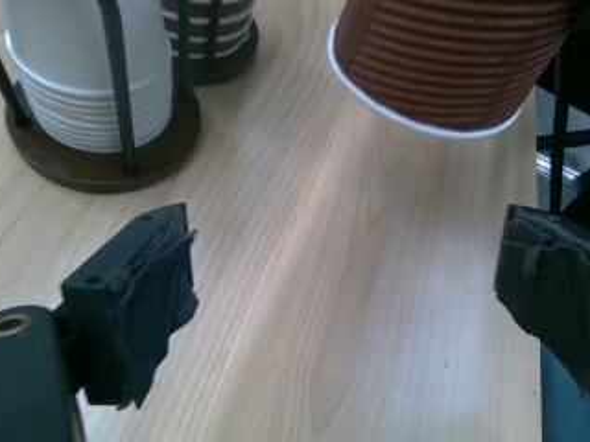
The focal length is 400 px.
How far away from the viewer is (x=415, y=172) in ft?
0.979

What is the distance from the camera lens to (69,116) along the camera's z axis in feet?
0.667

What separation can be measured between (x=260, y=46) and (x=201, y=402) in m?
0.265

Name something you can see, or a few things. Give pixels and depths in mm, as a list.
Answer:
- brown cup (452, 63): 125 mm

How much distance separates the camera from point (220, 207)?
243mm

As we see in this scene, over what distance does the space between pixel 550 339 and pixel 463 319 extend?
0.181 meters

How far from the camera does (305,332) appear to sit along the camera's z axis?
0.218 m

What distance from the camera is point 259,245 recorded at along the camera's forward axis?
0.776 feet

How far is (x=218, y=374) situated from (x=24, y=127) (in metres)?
0.171

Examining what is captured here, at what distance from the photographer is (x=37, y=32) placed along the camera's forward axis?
17.0 cm

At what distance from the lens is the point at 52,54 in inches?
6.91

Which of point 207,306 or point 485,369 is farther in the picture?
point 485,369

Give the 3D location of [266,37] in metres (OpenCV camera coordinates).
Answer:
(-0.024, -0.152, 0.332)

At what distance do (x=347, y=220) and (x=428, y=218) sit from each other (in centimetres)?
6.3

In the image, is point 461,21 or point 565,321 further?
point 461,21

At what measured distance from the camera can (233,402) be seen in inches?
7.58

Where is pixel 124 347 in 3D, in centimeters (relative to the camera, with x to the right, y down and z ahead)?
(-2.9, 2.1, 6.8)

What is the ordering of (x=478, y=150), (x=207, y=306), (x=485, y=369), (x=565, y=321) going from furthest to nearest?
1. (x=478, y=150)
2. (x=485, y=369)
3. (x=207, y=306)
4. (x=565, y=321)
